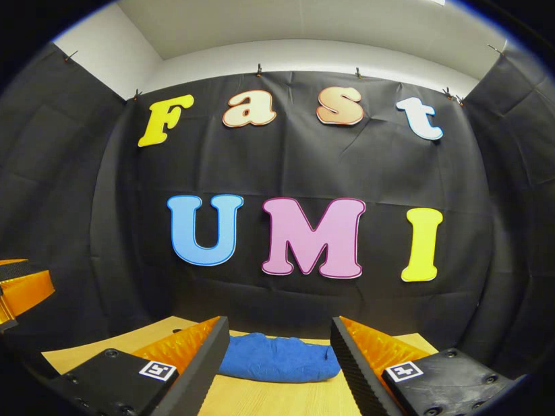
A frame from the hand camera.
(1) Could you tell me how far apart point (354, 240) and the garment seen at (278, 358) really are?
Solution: Around 514 mm.
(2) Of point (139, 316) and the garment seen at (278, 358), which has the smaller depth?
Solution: The garment seen at (278, 358).
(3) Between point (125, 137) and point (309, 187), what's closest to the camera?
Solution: Point (309, 187).
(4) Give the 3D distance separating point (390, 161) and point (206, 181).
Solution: Around 732 mm.
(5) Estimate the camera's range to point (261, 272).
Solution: Around 750 mm.
